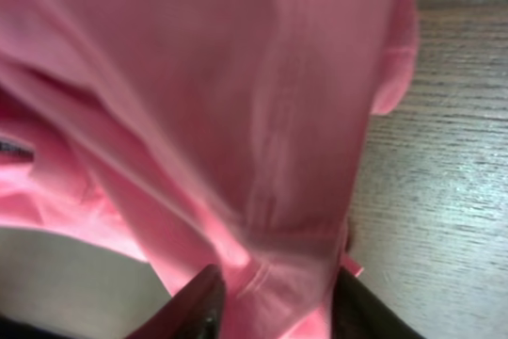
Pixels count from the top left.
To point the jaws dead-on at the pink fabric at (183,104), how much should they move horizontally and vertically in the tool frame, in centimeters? 3.0 cm to the left, 4.9 cm up
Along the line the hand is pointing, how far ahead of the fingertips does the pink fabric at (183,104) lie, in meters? 0.028 m
